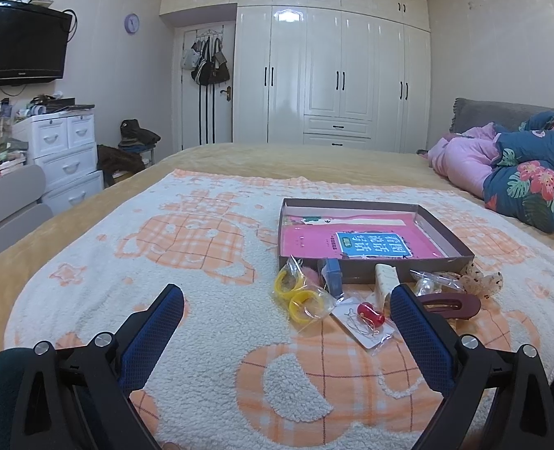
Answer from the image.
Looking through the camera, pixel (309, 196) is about 0.63m away.
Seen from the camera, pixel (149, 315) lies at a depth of 0.08m.
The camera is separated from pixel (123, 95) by 1.91m.
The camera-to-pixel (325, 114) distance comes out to 2.60m.
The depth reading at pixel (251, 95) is 2.52m.
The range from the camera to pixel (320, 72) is 2.40m.
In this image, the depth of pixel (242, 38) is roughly 2.24m.
